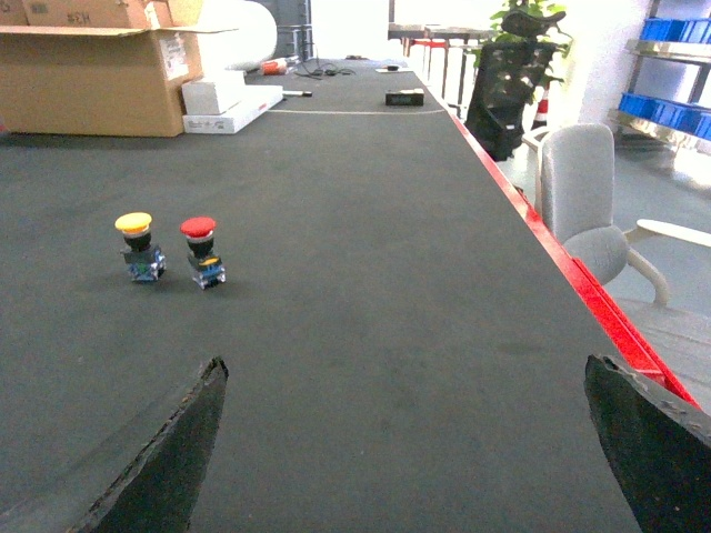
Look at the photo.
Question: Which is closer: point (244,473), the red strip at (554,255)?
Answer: Point (244,473)

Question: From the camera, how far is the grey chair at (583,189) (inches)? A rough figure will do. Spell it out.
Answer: Forty-one inches

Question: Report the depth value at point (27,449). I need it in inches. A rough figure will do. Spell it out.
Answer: Thirteen inches

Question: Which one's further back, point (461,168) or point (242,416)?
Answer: Point (461,168)

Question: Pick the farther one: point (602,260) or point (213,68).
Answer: Point (213,68)

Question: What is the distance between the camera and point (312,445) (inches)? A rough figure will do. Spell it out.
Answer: Thirteen inches

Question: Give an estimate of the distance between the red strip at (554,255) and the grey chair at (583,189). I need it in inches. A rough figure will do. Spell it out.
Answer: Twenty inches

